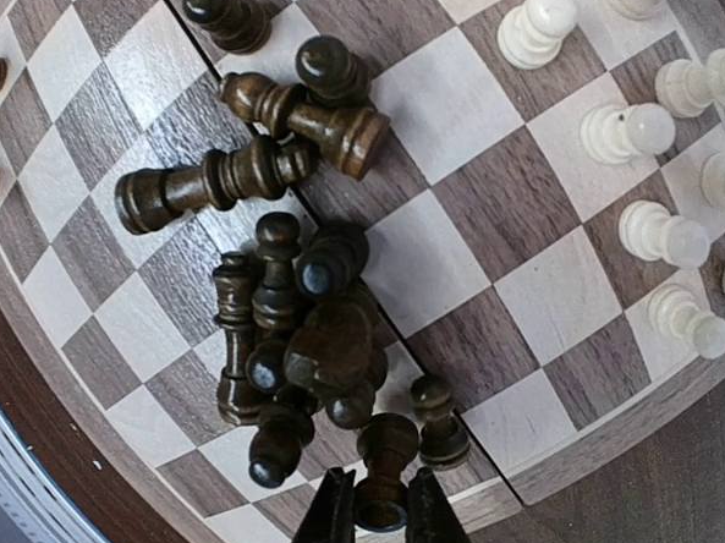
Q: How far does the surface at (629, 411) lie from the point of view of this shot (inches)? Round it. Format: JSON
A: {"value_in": 4}
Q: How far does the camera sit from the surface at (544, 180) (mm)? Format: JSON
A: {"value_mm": 98}
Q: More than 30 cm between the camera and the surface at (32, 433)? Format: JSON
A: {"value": false}
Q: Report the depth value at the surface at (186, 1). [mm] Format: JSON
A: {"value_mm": 70}
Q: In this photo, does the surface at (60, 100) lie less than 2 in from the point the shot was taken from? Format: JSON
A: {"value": false}
